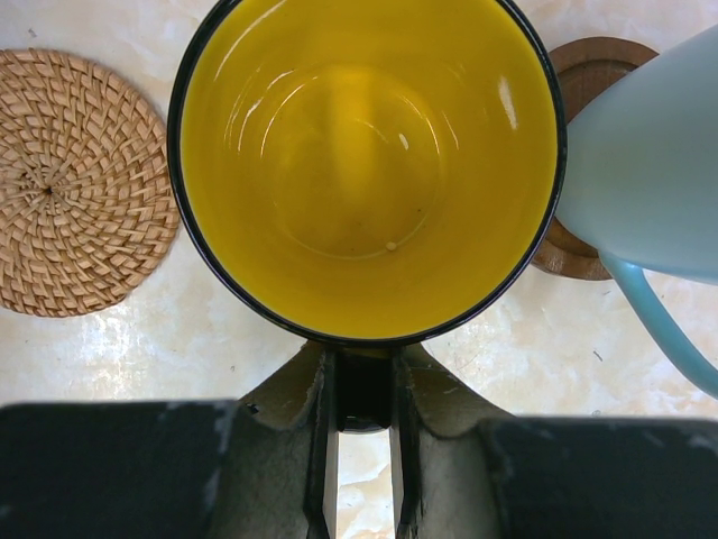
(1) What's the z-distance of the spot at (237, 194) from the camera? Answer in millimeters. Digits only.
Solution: 116
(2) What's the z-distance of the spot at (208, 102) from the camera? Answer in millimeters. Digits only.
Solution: 98
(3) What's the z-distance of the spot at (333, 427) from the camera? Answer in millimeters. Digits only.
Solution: 91
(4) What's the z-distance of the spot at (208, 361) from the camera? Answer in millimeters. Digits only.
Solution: 197
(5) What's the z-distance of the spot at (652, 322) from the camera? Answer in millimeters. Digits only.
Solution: 160
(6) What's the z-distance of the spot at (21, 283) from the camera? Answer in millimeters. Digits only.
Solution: 179
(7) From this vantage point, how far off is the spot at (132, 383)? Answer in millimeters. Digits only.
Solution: 194
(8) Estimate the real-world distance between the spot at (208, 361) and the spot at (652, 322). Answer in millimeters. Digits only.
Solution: 182
